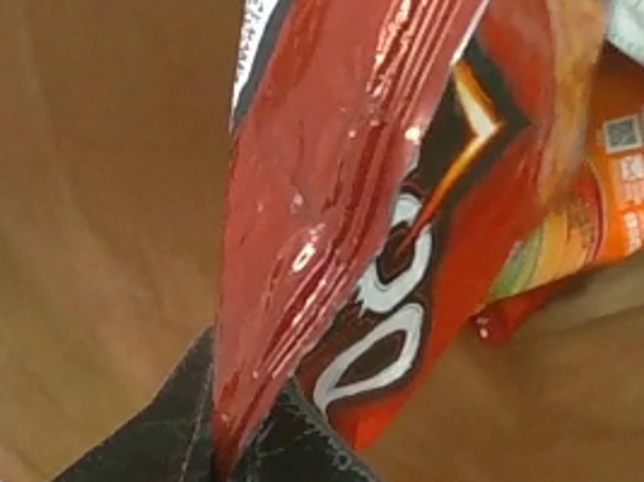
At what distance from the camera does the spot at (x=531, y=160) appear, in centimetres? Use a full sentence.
Along the camera's viewing axis, the spot at (x=531, y=160) is 21.6 cm out.
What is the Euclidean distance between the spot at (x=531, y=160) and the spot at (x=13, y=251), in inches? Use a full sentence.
The distance separating the spot at (x=531, y=160) and the spot at (x=13, y=251) is roughly 5.1 in.
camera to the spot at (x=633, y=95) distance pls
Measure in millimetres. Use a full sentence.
In camera coordinates, the spot at (x=633, y=95) has a depth of 306 mm.
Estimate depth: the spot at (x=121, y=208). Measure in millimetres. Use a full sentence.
Relative to the camera, the spot at (x=121, y=208) sits at a depth of 268 mm.
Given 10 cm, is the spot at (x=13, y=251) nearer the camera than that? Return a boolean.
false
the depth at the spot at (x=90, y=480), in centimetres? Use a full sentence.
The spot at (x=90, y=480) has a depth from the camera of 8.5 cm.
